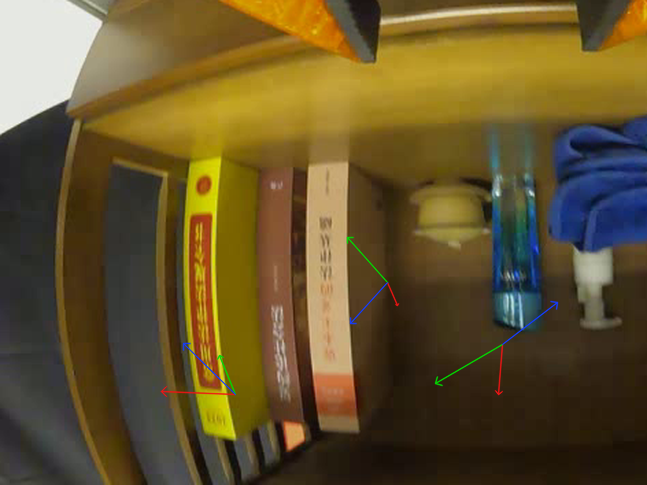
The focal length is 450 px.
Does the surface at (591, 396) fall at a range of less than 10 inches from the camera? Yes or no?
No.
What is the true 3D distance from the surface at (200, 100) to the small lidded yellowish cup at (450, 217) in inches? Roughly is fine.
Approximately 11 inches.
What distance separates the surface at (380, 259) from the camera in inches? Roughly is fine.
Approximately 21 inches.
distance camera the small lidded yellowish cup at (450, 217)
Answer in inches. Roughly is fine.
Approximately 17 inches.
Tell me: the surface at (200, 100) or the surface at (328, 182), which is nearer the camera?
The surface at (200, 100).
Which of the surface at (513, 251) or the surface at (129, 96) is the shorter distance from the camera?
The surface at (129, 96).
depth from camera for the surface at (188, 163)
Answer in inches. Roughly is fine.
Approximately 16 inches.
